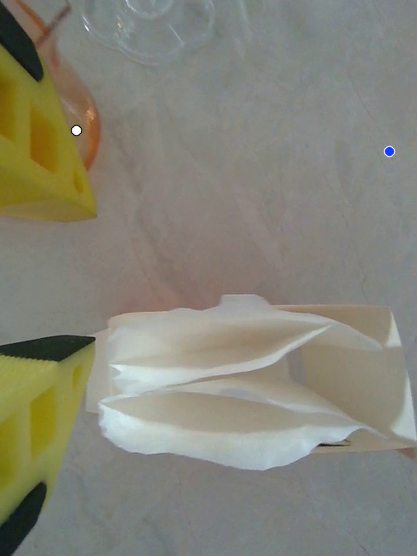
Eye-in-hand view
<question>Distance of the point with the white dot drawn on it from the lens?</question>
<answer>Maybe 22.8 cm.</answer>
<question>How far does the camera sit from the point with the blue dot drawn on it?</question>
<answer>Close to 25.8 cm.</answer>
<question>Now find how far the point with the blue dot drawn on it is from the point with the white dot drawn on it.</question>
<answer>approx 22.8 cm</answer>
